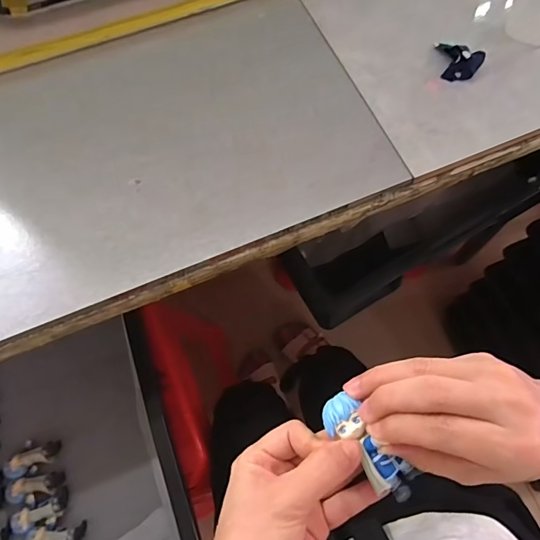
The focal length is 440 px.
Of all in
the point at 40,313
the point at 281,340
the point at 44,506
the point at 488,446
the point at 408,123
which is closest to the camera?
the point at 488,446

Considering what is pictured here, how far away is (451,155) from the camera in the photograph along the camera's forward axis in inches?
14.13

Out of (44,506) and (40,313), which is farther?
(44,506)

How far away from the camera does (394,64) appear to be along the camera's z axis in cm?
39.7

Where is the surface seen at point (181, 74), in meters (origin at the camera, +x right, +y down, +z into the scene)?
(-0.082, -0.181, 0.409)

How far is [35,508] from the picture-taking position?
52.2cm

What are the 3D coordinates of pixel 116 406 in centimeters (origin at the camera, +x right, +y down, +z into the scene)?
(-20.6, 18.4, 60.0)

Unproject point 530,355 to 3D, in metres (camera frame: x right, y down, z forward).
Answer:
(0.447, 0.146, 0.731)

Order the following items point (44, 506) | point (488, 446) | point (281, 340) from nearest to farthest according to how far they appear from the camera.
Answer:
point (488, 446) → point (44, 506) → point (281, 340)

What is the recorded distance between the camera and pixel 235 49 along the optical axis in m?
0.42

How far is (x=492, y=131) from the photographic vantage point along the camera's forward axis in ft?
1.21

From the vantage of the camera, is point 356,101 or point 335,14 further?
point 335,14

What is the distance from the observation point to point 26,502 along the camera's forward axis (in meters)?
0.53

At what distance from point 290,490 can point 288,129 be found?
281mm

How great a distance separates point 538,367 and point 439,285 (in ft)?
1.36

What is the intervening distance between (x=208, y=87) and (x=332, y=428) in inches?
12.24

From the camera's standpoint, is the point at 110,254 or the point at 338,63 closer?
the point at 110,254

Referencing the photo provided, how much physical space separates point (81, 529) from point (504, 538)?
456mm

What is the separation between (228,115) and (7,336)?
0.25 meters

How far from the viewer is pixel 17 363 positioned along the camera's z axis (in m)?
0.60

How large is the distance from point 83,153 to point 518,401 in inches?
14.70

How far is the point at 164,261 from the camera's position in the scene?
0.34 metres

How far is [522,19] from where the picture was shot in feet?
1.27
